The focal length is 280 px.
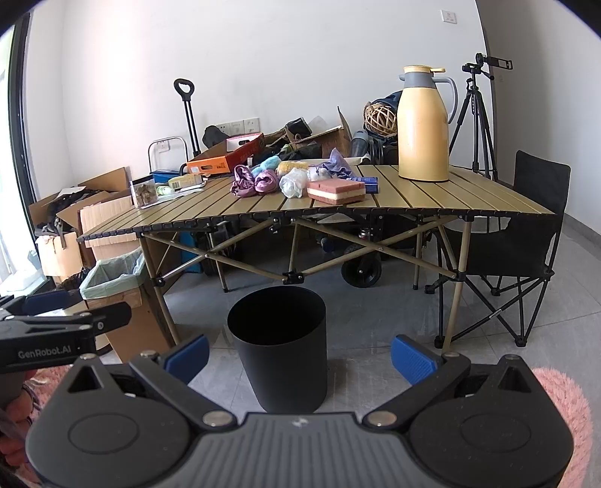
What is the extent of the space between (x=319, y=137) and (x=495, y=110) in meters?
1.359

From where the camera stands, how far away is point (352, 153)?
3.457 ft

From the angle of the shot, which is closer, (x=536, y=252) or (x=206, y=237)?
(x=536, y=252)

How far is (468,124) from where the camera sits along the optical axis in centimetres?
122.3

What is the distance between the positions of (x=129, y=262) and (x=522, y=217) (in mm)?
1166

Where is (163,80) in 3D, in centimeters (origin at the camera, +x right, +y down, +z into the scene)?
(-86.7, -119.3, 129.5)

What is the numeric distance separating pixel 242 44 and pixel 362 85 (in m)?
0.730

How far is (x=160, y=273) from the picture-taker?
0.746 meters

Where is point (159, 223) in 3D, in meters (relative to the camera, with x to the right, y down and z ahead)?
(-0.310, -0.102, 0.546)

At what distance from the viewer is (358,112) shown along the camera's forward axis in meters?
1.330

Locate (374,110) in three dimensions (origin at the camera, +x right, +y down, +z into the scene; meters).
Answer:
(0.366, -0.812, 1.214)

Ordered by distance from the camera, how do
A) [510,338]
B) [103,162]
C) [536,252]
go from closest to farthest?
[536,252] → [510,338] → [103,162]

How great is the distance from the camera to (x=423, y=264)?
587 mm

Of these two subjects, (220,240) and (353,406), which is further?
(220,240)

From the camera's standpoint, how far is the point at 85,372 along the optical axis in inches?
2.53

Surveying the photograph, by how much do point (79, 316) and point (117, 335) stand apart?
0.802 m

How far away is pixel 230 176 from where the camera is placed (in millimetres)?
1038

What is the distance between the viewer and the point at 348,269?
1.133 metres

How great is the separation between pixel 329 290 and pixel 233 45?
147.3 cm

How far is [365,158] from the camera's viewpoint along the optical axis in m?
0.973

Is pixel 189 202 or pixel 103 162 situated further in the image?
pixel 103 162

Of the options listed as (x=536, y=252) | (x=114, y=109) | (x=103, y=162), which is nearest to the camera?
(x=536, y=252)

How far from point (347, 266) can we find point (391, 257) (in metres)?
0.359
